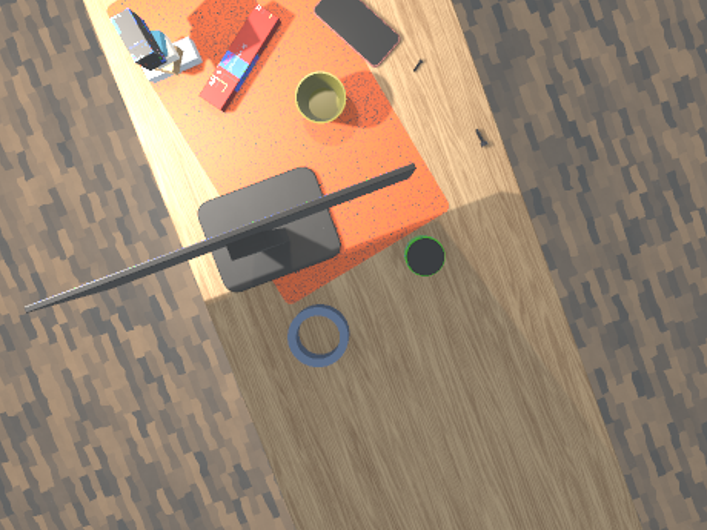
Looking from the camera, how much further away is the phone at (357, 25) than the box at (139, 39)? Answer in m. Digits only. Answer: 0.21
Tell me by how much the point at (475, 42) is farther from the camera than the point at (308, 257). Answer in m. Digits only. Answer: 0.78
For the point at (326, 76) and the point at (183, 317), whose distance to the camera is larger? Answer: point at (183, 317)
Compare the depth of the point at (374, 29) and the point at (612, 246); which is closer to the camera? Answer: point at (374, 29)
